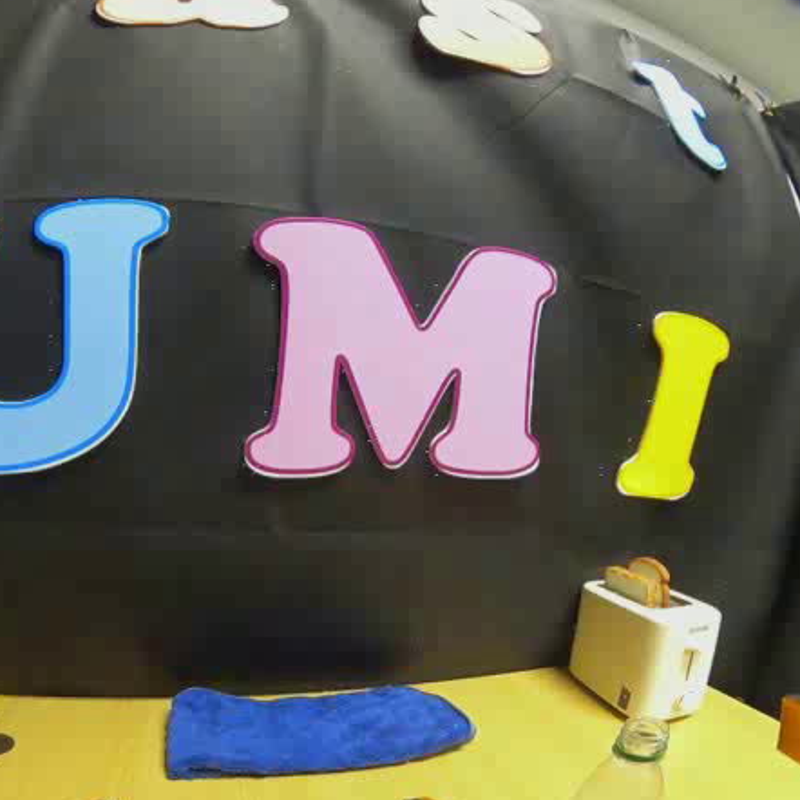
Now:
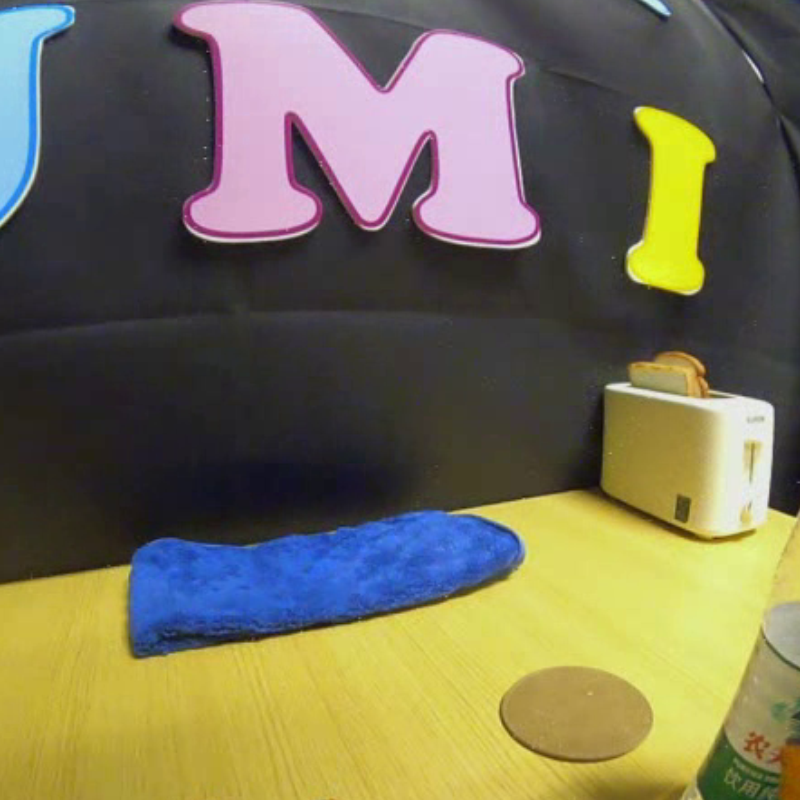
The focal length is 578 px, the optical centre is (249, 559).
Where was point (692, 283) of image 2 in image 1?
[678, 490]
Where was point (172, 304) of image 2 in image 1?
[229, 517]
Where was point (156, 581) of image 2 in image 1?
[189, 723]
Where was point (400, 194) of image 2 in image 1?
[422, 434]
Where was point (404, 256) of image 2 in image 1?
[418, 485]
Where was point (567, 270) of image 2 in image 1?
[561, 486]
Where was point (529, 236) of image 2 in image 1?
[528, 465]
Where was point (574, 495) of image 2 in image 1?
[543, 672]
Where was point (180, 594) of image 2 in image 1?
[207, 736]
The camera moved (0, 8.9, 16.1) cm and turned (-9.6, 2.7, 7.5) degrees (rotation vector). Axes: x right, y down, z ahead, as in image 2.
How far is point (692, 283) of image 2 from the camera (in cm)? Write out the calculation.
Match in image 1: (678, 490)
Lens distortion: too large to triangulate
Depth ≈ 49.3 cm
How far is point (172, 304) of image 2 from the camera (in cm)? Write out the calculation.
Match in image 1: (229, 517)
Lens distortion: too large to triangulate
Depth ≈ 42.5 cm
